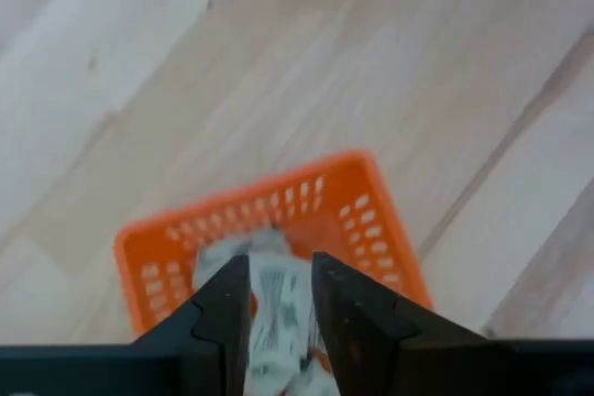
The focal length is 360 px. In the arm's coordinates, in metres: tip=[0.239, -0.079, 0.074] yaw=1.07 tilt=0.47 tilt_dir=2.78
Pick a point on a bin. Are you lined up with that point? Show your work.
Bin: pixel (352, 209)
Where the gripper would land: (275, 256)
Offset right in the image: about 0.037 m
Offset up in the image: about 0.022 m
Image right, in the arm's axes = (cos(yaw), sin(yaw)) = (cos(1.07), sin(1.07)) = (0.480, 0.877)
Image up, in the arm's axes = (-sin(yaw), cos(yaw)) = (-0.877, 0.480)
Move = offset right * image right + offset up * image up = 0.037 * (0.480, 0.877) + 0.022 * (-0.877, 0.480) = (-0.002, 0.043) m
Goal = tip + move = (0.239, -0.079) + (-0.002, 0.043) = (0.237, -0.036) m
Length of the move = sqrt((-0.002)^2 + 0.043^2) = 0.043 m
Lined up (within 0.02 m)? 0.043 >= 0.02, so no
